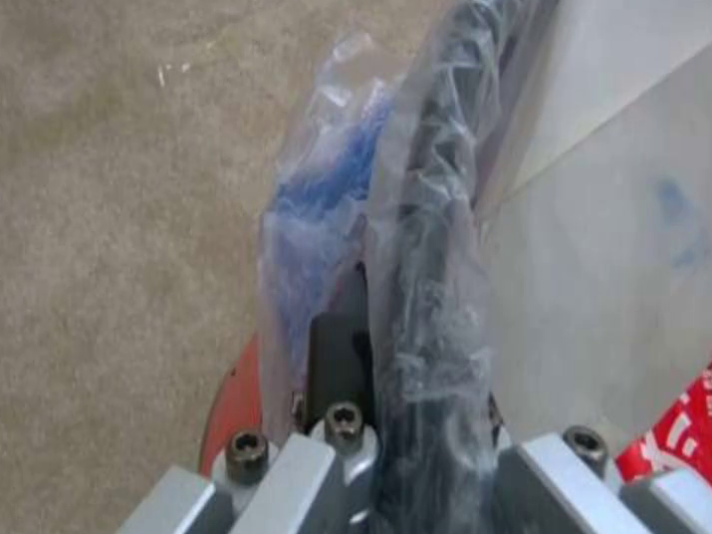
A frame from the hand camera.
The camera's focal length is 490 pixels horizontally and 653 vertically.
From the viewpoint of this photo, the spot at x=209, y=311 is 54.2 centimeters away.
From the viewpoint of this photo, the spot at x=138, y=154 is 60.1 centimeters away.
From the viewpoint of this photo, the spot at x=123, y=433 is 45.2 centimeters away.
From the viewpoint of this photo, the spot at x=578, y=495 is 7.7 centimeters away.
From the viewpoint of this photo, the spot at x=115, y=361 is 47.9 centimeters away.
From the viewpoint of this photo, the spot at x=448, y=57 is 11.5 centimeters away.
